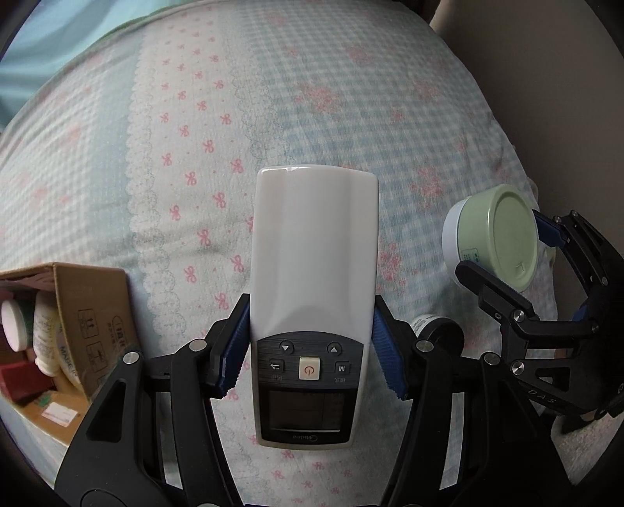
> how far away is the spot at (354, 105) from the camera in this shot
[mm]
250 mm
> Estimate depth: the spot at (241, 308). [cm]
10.4 cm
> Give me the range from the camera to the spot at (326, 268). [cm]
10.5 cm
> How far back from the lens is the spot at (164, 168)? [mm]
208 mm
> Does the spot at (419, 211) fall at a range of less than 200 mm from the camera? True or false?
false
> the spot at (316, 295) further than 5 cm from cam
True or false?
true
